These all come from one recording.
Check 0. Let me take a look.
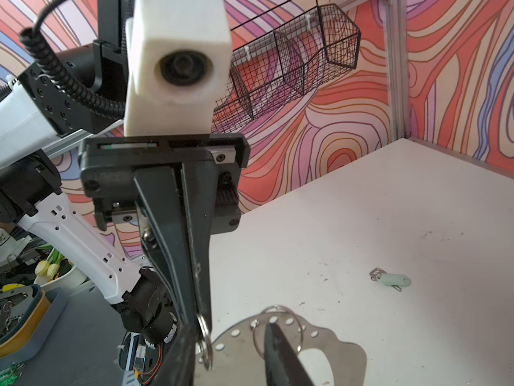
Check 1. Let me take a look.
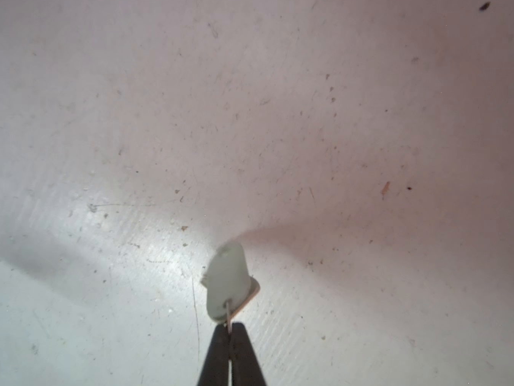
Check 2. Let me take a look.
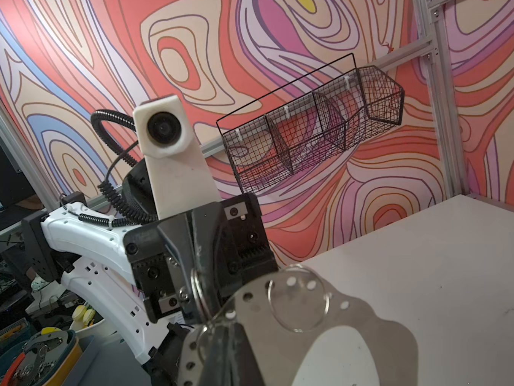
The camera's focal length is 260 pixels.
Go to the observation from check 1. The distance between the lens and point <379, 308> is 15.9 centimetres.
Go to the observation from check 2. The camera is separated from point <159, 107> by 15.1 centimetres.
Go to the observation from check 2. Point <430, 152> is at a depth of 76.1 centimetres.
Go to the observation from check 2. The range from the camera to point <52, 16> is 53.8 centimetres.
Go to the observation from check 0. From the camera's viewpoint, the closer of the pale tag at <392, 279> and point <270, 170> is the pale tag at <392, 279>.
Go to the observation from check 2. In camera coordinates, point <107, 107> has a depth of 60.3 centimetres.
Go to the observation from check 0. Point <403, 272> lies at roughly 47.4 centimetres from the camera.
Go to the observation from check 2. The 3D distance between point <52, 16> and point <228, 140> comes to 48.8 centimetres.
